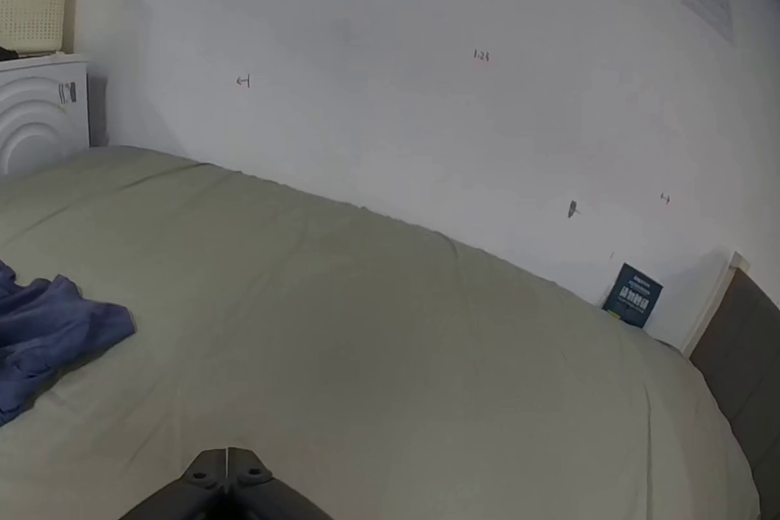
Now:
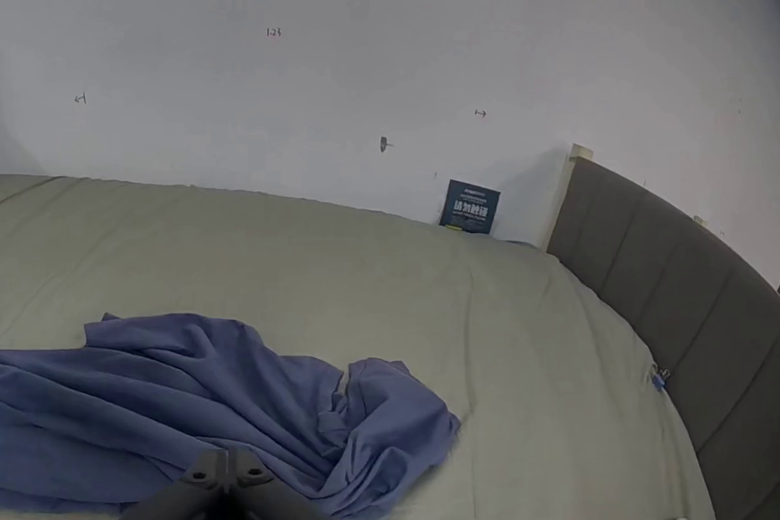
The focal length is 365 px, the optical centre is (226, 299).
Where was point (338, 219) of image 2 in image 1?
[525, 288]
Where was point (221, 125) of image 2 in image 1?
[406, 147]
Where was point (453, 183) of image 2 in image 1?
[625, 267]
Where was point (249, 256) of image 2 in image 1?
[458, 326]
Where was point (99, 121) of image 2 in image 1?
[262, 111]
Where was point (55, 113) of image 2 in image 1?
[210, 92]
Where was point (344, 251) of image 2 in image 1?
[544, 337]
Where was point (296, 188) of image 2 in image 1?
[473, 236]
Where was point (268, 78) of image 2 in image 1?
[467, 106]
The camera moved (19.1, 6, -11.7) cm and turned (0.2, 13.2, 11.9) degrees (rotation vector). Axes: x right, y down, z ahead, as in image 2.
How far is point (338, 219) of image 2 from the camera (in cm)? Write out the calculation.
In image 1: (525, 288)
Lens distortion: too large to triangulate
Depth ≈ 85.9 cm
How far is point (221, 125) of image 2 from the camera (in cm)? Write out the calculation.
In image 1: (406, 147)
Lens distortion: too large to triangulate
Depth ≈ 101.0 cm
